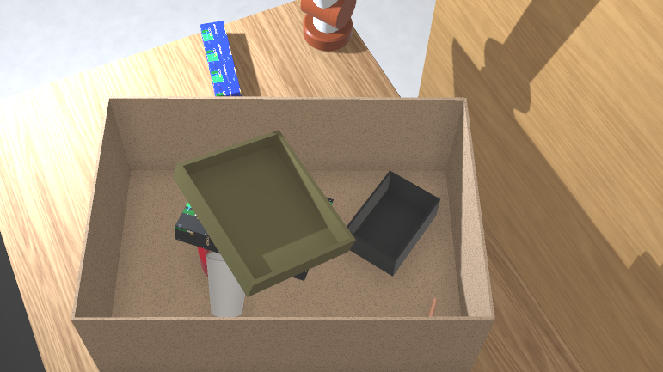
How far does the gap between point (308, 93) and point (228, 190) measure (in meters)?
0.405

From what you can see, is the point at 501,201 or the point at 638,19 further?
the point at 501,201

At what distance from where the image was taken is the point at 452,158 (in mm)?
1540

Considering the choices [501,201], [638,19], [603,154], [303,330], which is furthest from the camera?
[501,201]

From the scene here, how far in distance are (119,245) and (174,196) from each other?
139mm

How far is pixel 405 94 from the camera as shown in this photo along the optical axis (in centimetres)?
287.8

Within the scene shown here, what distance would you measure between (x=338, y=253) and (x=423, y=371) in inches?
9.59

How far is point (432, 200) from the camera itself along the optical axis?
152.6 cm

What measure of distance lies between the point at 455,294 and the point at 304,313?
0.262m

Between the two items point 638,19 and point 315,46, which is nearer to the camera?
point 638,19

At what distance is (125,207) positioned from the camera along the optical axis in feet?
5.096

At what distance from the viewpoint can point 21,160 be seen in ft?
5.265

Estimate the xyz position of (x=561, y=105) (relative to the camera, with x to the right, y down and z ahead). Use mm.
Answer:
(471, -166, 1757)

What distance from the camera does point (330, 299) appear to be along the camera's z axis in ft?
4.819

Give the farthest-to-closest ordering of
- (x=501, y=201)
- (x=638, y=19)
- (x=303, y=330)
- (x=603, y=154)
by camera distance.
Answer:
(x=501, y=201), (x=603, y=154), (x=638, y=19), (x=303, y=330)

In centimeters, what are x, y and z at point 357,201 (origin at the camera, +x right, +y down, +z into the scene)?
(4.7, 2.8, 157.5)

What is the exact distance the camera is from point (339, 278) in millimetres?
1490

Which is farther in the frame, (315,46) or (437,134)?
(315,46)

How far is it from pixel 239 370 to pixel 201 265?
0.204 m

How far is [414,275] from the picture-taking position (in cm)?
149.8

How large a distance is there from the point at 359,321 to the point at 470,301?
24.0 cm

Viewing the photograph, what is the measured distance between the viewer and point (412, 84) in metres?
2.901

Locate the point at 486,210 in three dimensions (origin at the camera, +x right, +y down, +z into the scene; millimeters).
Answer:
(412, 64, 2282)
